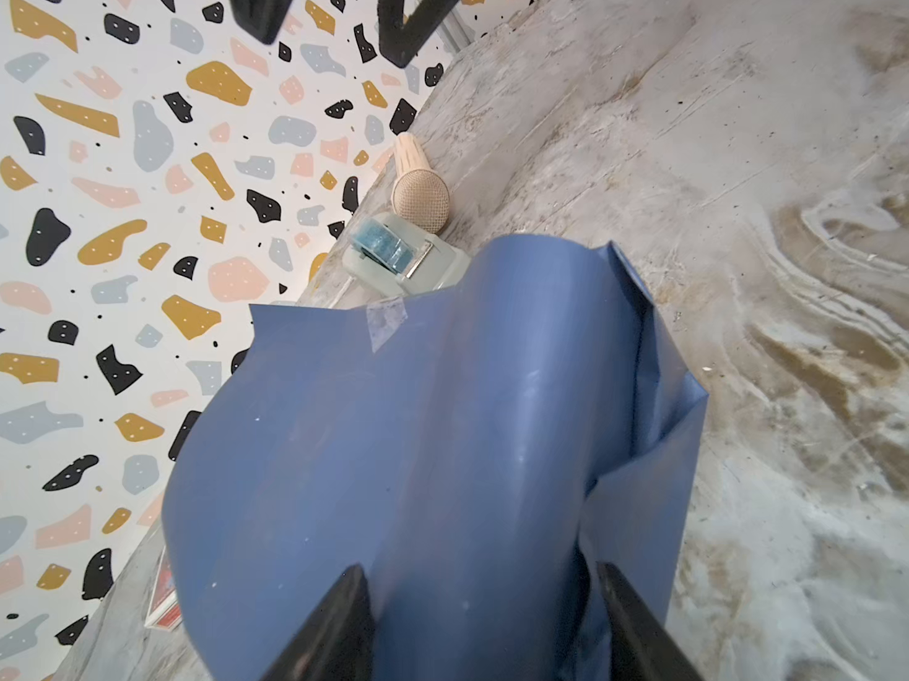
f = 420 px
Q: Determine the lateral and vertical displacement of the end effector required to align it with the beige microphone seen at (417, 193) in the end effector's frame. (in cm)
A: 5 cm left, 5 cm up
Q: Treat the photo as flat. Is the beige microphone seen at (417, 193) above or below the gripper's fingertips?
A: above
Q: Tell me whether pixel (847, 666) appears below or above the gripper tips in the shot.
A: below
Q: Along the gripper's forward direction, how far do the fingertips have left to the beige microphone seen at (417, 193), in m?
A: around 0.28 m
